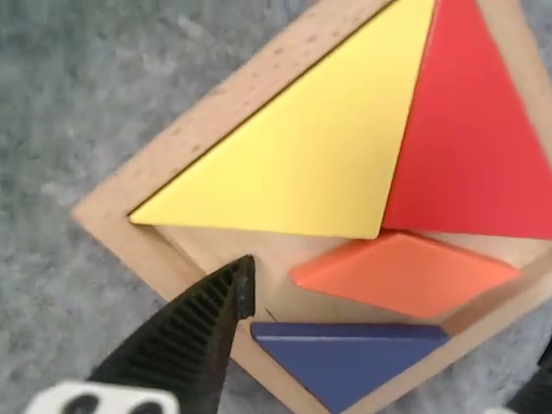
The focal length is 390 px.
**Question:** depth of the spot at 361,297
Use a full sentence.
**Answer:** The distance from the camera to the spot at 361,297 is 4.8 inches.

**Question:** Does the spot at 463,324 or the spot at 126,149 sit farther from the camera? Use a full sentence.
**Answer:** As for the spot at 463,324 and the spot at 126,149, the farther away is the spot at 463,324.

**Question:** If you measured straight from the spot at 511,348 to the spot at 201,149 with a ruler, what would you get? Use a full sentence.
**Answer:** The segment joining the spot at 511,348 and the spot at 201,149 has a length of 5.5 inches.

**Question:** Which has the larger distance to the camera, the spot at 511,348 or the spot at 473,185? Use a full sentence.
**Answer:** Of the spot at 511,348 and the spot at 473,185, the more distant from the viewpoint is the spot at 511,348.

**Question:** the spot at 201,149 further than 3 inches from cam
**Answer:** Yes

**Question:** Find the distance between the spot at 463,324 and the spot at 473,185. Use a full sentence.
**Answer:** The direct distance between the spot at 463,324 and the spot at 473,185 works out to 2.1 inches.

**Question:** The spot at 361,297 and the spot at 126,149: distance? Use a full sentence.
**Answer:** Going straight from the spot at 361,297 to the spot at 126,149 covers 3.2 inches.

